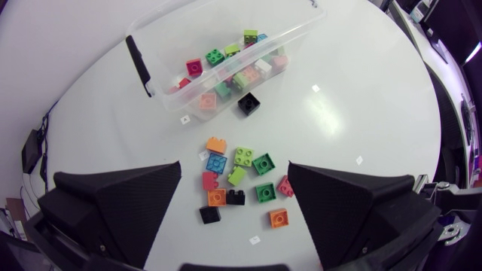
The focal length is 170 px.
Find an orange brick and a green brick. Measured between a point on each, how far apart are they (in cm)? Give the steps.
Orange brick: pixel (216, 145), depth ≈ 29.8 cm
Green brick: pixel (265, 189), depth ≈ 28.4 cm
Gap across the image ≈ 11.7 cm
Depth gap = 29.8 − 28.4 = 1.4 cm
Distance = √(gap across the image² + depth gap²) = √(11.7² + 1.4²) = 11.8 cm
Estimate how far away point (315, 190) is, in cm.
7.2
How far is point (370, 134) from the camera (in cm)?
31.6
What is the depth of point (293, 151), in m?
0.318
